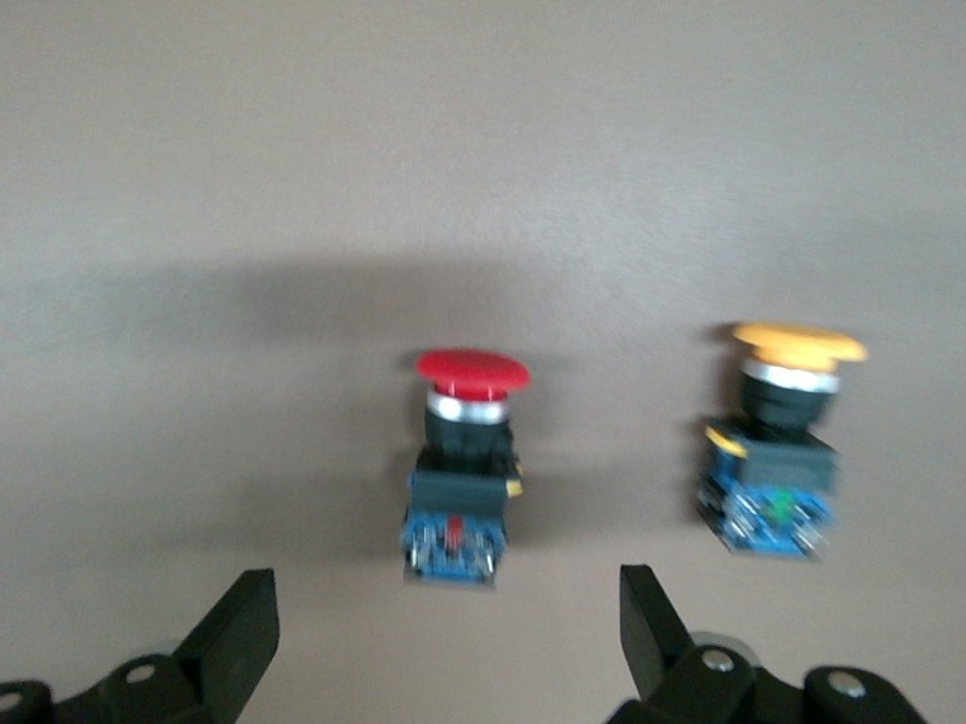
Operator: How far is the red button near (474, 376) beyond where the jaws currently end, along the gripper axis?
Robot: approx. 3 cm
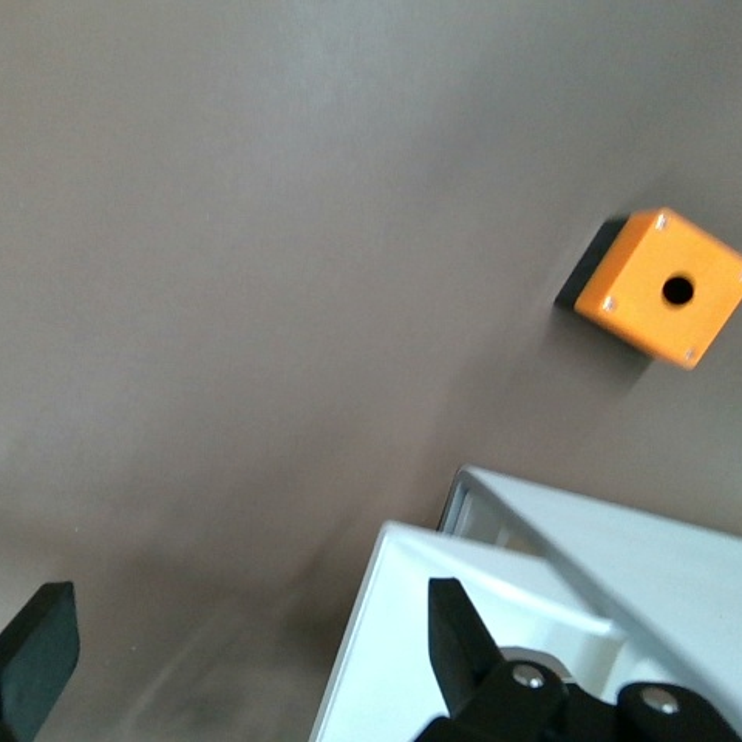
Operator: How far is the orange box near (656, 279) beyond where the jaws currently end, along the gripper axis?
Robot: approx. 22 cm
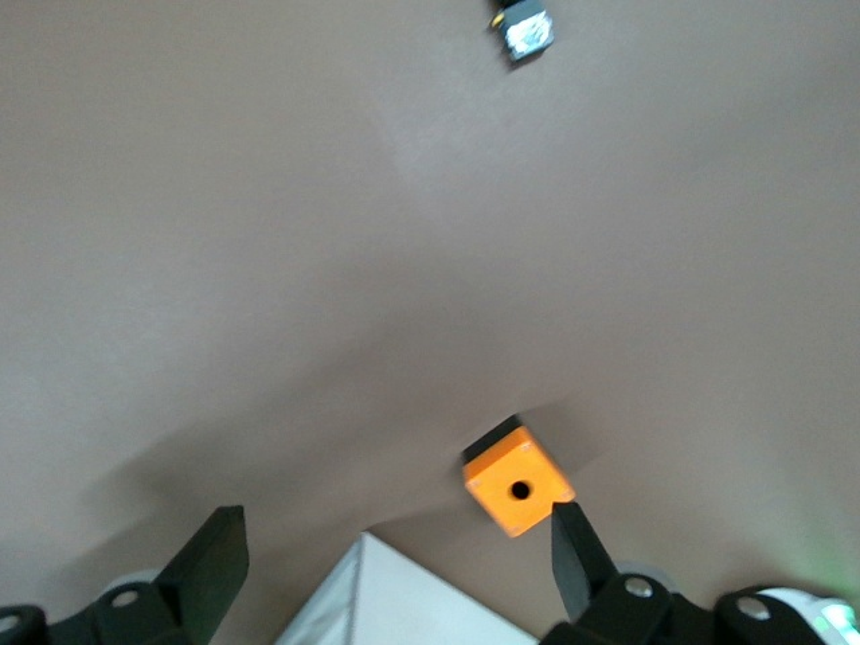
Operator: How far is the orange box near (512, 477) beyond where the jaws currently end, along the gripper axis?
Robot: approx. 31 cm
